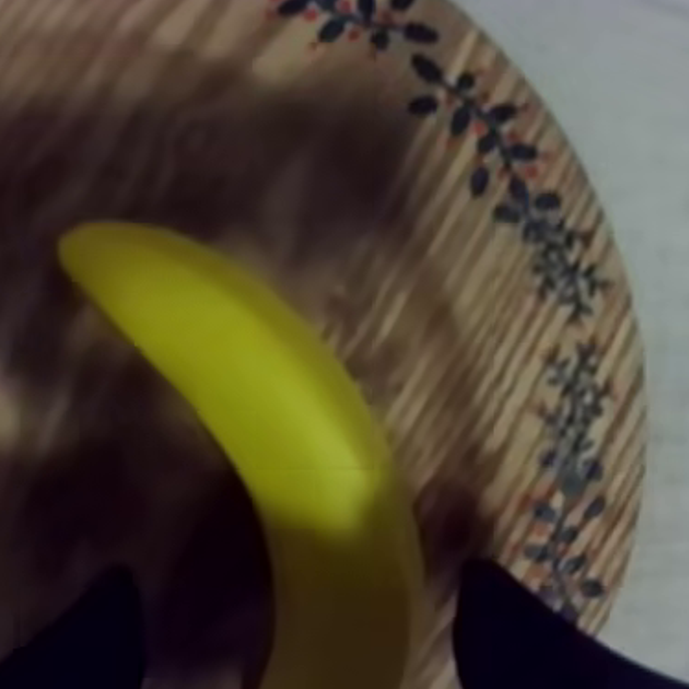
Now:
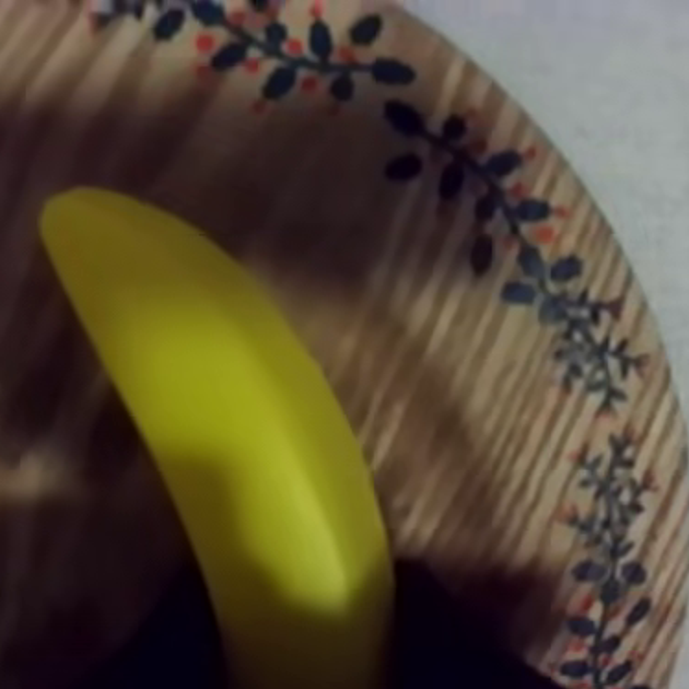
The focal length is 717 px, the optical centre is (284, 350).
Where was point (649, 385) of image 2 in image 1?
[612, 306]
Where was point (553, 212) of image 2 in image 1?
[540, 156]
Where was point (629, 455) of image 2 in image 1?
[592, 363]
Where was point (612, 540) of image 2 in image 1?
[575, 436]
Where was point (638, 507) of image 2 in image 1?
[598, 410]
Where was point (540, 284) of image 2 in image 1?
[525, 210]
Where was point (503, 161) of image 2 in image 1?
[503, 111]
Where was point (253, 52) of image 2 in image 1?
[312, 5]
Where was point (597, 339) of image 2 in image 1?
[570, 261]
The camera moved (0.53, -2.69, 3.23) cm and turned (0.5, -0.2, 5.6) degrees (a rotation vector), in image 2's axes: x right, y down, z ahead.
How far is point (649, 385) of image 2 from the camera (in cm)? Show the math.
Match in image 1: (612, 306)
Lens distortion: too large to triangulate
Estimated depth ≈ 14.7 cm
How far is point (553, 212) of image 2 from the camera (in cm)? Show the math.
Match in image 1: (540, 156)
Lens distortion: too large to triangulate
Estimated depth ≈ 14.4 cm
